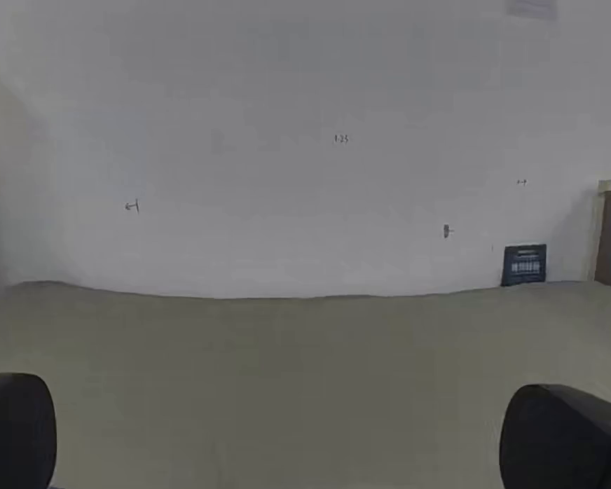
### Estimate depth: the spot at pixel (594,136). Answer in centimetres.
115.5cm

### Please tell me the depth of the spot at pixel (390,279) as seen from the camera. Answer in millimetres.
1238mm

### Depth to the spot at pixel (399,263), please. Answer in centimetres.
122.8cm

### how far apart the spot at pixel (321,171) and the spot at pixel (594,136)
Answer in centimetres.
101.0cm

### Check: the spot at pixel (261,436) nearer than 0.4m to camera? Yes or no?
no

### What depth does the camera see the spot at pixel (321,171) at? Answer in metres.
1.150m

